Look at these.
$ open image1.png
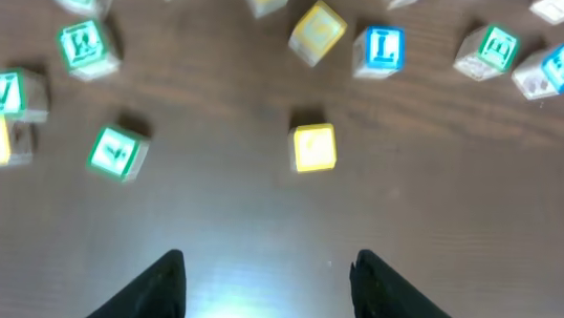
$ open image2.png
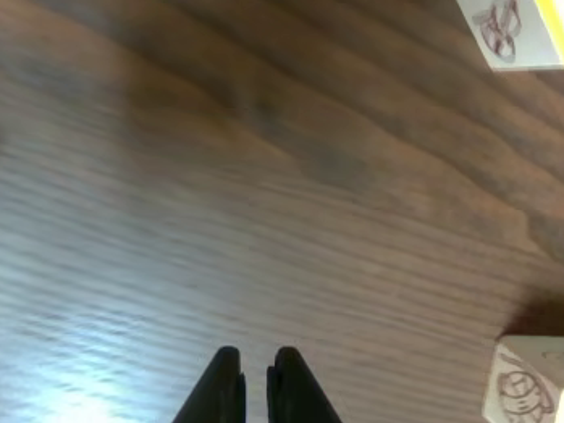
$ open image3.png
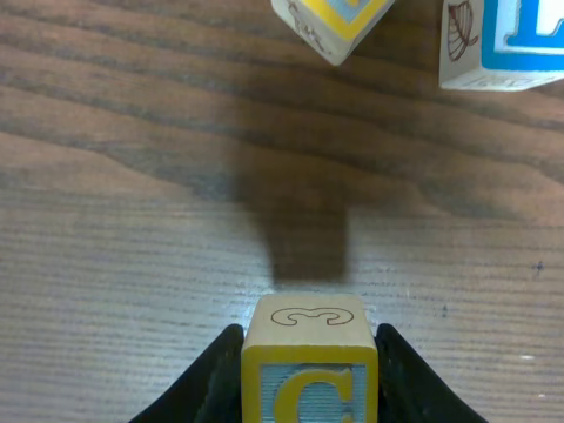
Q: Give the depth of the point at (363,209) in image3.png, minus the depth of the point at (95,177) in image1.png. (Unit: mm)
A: -129 millimeters
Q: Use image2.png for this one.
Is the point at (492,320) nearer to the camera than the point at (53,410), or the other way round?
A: The point at (53,410)
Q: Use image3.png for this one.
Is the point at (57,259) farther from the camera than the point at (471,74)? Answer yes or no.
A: Yes
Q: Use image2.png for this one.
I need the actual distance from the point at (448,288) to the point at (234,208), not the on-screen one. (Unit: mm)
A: 74 millimeters
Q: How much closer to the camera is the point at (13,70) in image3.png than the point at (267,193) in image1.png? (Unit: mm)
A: 152 millimeters
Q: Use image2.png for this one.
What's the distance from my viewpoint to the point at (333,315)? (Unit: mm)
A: 163 millimeters
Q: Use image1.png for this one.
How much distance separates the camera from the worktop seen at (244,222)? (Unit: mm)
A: 280 millimeters
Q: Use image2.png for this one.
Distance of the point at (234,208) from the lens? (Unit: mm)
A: 147 millimeters
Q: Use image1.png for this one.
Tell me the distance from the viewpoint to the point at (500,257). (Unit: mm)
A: 313 millimeters
